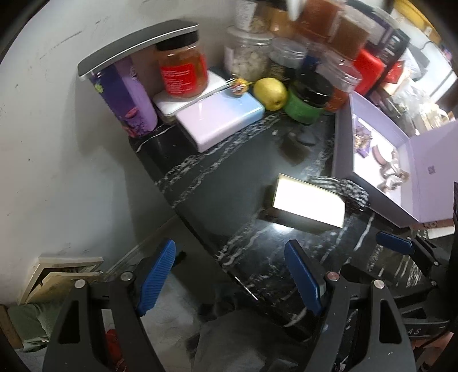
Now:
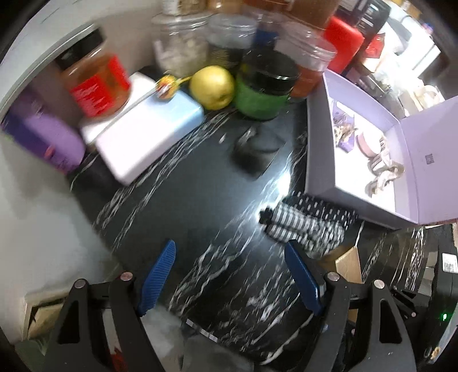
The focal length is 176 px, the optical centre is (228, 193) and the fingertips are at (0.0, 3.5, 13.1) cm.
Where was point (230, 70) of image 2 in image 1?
[284, 83]
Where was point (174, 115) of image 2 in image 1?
[243, 108]
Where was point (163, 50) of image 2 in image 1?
[234, 57]
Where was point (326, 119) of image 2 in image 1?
[349, 129]
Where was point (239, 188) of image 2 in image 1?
[284, 169]
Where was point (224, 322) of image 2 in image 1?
[263, 275]
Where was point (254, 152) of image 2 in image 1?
[298, 143]
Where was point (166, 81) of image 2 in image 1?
[241, 82]
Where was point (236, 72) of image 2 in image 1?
[288, 85]
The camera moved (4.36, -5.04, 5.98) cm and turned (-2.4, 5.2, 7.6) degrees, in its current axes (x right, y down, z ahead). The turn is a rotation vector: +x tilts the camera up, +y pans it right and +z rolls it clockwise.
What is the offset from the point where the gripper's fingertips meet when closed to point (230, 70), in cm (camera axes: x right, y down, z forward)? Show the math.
Match in image 1: (284, 83)
Lens distortion: too large to triangulate
Depth: about 18.6 cm
Right of the camera: about 0.2 cm
Down from the camera: about -15.8 cm
Offset = (right, down, depth) - fingertips = (0.2, -15.8, 18.6) - (0.0, 3.5, 13.1) = (0.2, -19.3, 5.5) cm
If I closed now, would that point be between the fingertips? no
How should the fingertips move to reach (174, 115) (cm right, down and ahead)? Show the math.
Match in image 1: (243, 108)
Lens distortion: too large to triangulate
Depth: about 17.5 cm
Right of the camera: about -5.9 cm
Down from the camera: about -8.6 cm
Offset = (right, down, depth) - fingertips = (-5.9, -8.6, 17.5) - (0.0, 3.5, 13.1) = (-5.9, -12.1, 4.4) cm
If I closed now, would that point be between the fingertips? no
